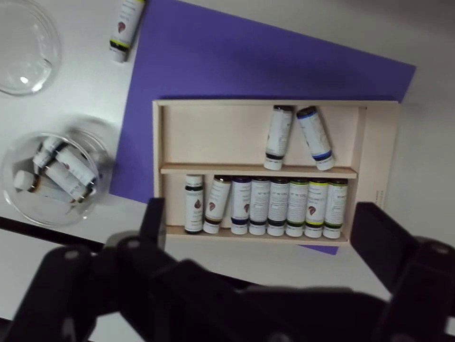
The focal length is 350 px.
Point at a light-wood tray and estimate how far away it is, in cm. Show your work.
Position in the image: (209, 131)
Opposite edges: (154, 170), (388, 173)
Size in pixels = sqrt((388 - 154)^2 + (173 - 170)^2) = 234 px
Actual size: about 28.9 cm
Distance from the camera = focal length * actual size / size in pixels = 350 * 28.9 / 234 = 43.2 cm
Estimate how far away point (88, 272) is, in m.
0.104
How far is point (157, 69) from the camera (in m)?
0.431
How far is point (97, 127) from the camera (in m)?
0.456
